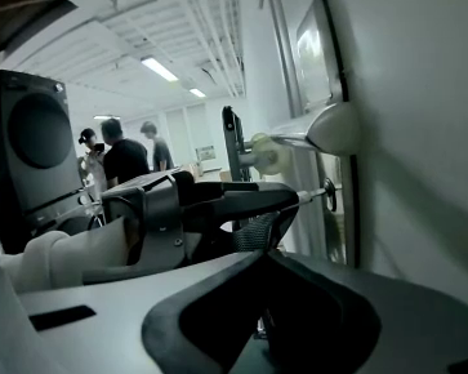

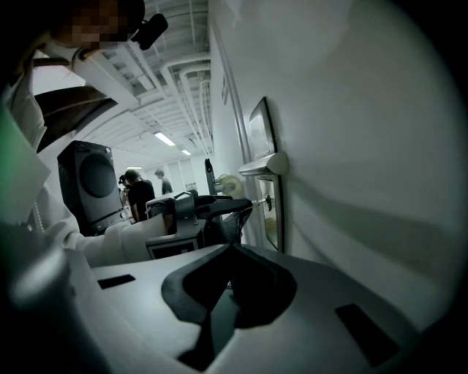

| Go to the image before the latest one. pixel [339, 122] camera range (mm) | 65 |
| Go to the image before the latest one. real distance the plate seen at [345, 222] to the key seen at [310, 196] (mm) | 46 |
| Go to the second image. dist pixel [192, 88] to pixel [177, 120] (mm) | 1346 |
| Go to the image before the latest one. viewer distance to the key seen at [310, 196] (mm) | 197 |
